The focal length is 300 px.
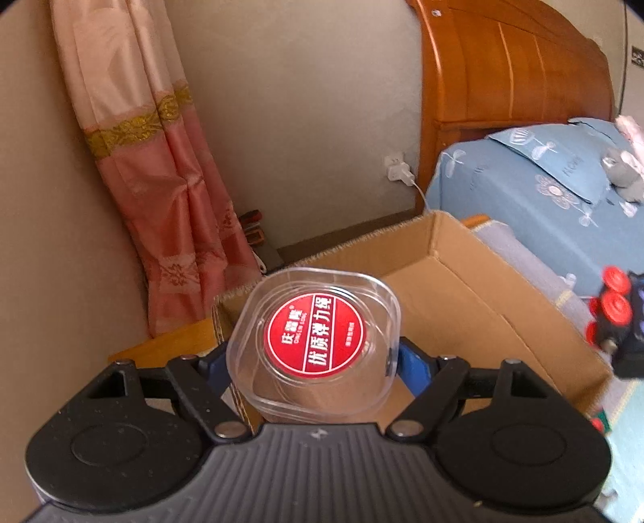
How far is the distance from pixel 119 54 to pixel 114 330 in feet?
1.48

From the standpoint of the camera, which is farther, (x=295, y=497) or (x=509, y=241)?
(x=509, y=241)

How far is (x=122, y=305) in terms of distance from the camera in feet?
1.55

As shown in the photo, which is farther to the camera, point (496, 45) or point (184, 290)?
point (496, 45)

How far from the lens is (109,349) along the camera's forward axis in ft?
1.22

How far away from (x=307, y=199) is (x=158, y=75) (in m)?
0.71

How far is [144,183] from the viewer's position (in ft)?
1.57

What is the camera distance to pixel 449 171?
0.83 metres

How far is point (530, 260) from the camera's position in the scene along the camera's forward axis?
33.0cm

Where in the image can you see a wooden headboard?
(519, 60)

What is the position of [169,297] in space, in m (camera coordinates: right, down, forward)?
(-0.314, 0.058, 0.574)

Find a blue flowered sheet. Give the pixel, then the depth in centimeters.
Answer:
(535,189), 63.8 centimeters

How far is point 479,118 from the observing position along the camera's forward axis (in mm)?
799

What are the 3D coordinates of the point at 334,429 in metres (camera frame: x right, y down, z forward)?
(0.003, 0.035, 0.060)

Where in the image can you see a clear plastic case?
[314,342]

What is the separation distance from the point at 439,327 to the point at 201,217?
0.50 meters

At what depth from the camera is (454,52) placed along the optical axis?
65.4 centimetres

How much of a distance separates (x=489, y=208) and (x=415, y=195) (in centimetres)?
48.3

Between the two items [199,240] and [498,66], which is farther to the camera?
[498,66]

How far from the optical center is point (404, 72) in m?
0.82
